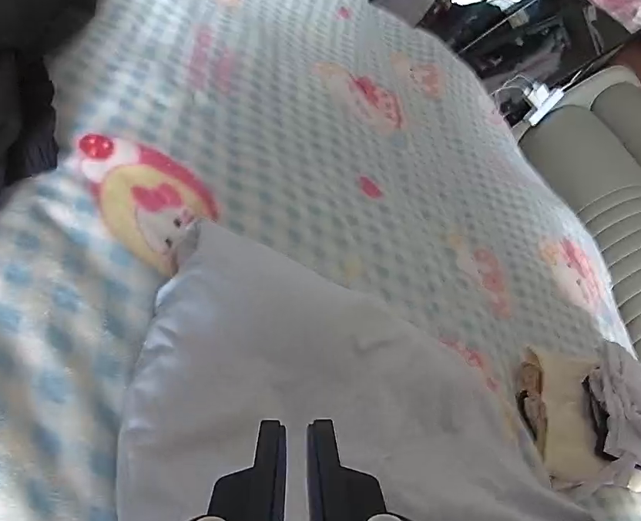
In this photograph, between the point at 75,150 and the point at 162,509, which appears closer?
the point at 162,509

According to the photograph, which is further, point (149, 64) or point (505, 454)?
point (149, 64)

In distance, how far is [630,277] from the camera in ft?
3.05

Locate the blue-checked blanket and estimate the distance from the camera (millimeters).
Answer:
(303, 109), 577 millimeters

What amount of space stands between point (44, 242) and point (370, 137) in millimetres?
506

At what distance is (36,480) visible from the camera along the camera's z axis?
0.501ft

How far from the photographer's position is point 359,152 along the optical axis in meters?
0.59

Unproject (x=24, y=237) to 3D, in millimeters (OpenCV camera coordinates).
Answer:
(-157, -16, 222)

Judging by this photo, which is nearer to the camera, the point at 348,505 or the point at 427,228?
the point at 348,505

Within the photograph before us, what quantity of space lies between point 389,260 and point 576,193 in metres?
0.95

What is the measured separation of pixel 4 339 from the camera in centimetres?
17.9

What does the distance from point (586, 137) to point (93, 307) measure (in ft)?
4.71

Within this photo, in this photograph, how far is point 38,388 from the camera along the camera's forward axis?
0.587 feet

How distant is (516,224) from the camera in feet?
2.59

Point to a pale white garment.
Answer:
(303,355)

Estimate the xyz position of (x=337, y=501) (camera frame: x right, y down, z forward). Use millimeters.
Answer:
(4, 44, 80)

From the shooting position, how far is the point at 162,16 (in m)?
0.50

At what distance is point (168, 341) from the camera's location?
229 millimetres

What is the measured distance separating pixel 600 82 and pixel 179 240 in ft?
5.09
